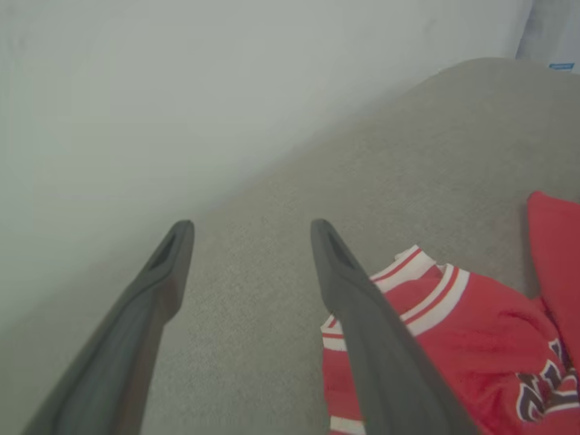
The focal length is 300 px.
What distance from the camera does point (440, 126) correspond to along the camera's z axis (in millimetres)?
453

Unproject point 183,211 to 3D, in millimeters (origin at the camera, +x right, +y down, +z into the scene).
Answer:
(-203, -12, 545)

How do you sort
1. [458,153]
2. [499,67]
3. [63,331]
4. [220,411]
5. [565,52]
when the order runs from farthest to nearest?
1. [565,52]
2. [499,67]
3. [458,153]
4. [63,331]
5. [220,411]

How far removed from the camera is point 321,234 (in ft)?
0.321

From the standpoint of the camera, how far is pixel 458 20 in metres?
0.725

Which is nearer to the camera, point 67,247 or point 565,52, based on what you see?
point 67,247

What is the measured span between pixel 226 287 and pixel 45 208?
31.8 centimetres

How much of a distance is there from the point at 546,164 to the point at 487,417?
321mm

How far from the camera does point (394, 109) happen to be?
516 millimetres

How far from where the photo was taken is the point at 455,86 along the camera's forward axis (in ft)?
1.758

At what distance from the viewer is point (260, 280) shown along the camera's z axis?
31.5cm

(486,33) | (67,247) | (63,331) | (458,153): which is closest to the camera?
(63,331)

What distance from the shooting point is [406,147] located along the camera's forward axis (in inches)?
16.89

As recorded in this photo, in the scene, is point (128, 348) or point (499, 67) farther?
point (499, 67)

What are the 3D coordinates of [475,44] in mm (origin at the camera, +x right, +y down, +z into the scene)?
(510, -476, 825)

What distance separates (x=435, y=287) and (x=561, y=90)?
480mm

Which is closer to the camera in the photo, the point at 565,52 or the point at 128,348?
the point at 128,348

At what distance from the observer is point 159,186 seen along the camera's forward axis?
0.491m

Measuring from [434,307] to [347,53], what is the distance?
1.717 ft

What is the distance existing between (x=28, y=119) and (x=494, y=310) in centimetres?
52.0

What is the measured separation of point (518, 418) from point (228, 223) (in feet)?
1.046

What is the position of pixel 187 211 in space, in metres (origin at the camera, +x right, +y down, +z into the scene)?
(-0.197, -0.011, 0.552)

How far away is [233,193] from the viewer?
59.5cm
